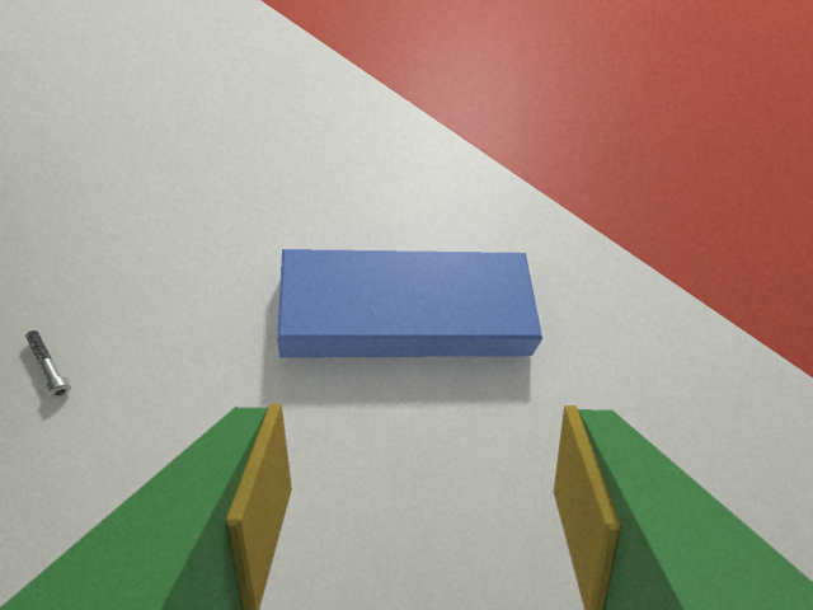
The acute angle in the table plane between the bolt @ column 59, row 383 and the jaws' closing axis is 53°.
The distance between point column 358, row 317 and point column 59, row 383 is 7.0 cm.
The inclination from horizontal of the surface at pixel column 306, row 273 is 0°.
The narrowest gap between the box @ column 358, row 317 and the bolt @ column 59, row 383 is 4.8 cm.
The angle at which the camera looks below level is 58°.
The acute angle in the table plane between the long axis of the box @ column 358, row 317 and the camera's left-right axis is 3°.
